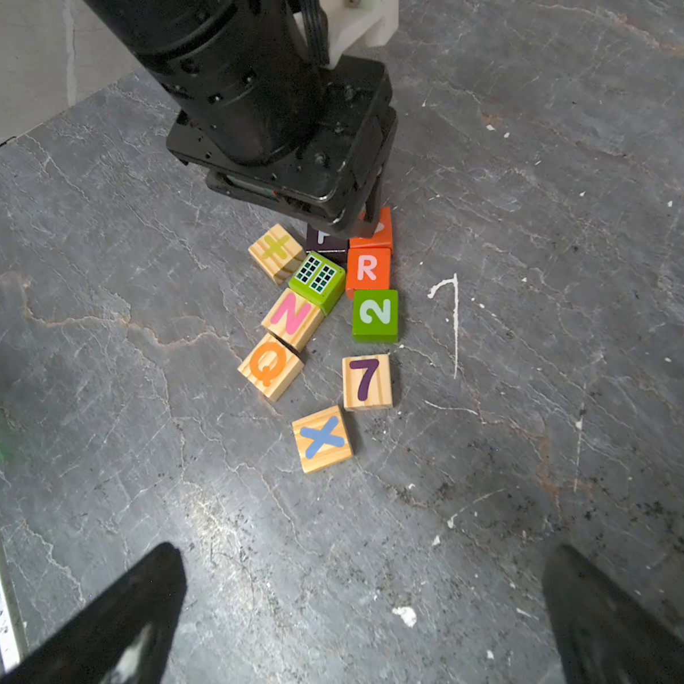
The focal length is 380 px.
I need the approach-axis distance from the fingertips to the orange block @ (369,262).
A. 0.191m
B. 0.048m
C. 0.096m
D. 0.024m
A. 0.191m
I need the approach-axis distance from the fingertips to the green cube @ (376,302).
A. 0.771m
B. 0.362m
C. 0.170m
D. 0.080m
C. 0.170m
